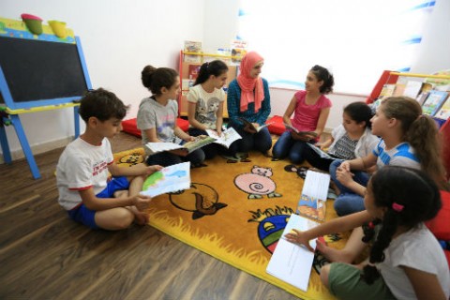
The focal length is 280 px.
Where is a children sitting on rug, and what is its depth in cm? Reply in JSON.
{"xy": [96, 167], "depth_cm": 133.3}
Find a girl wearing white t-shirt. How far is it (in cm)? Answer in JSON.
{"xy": [207, 103], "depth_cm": 224.0}
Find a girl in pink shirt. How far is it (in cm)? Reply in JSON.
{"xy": [306, 115], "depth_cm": 235.7}
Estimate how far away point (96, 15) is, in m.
2.370
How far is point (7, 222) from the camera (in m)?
1.407
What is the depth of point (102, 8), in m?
2.416
